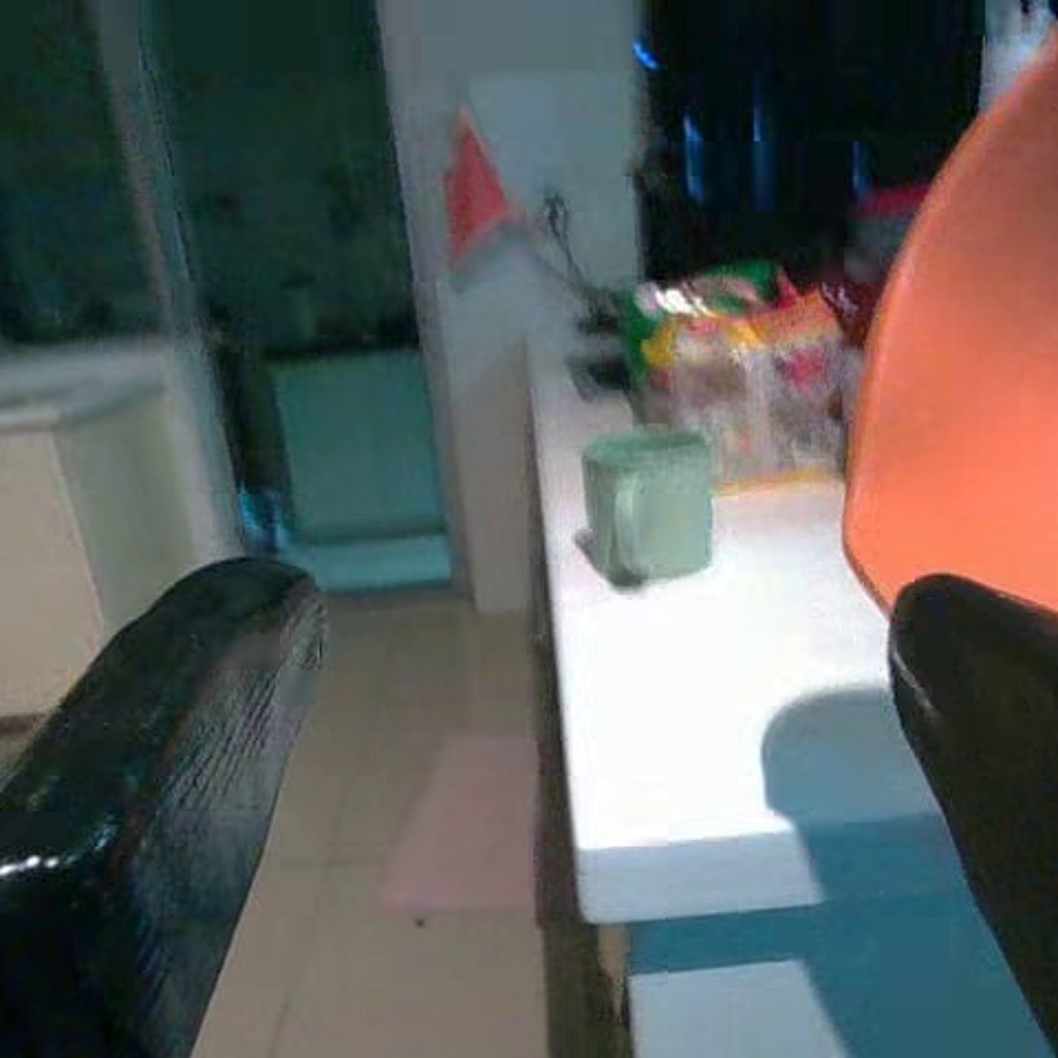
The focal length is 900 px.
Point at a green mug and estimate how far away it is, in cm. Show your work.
Location: (653, 503)
Edges: (587, 506), (713, 506)
Span in pixels = 713 - 587 = 126 px
True span ≈ 7.4 cm
Distance from the camera = focal length * true span / span in pixels = 900 * 7.4 / 126 = 52.9 cm
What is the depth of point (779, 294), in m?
0.737
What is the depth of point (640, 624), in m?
0.490
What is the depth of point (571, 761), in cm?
36.7
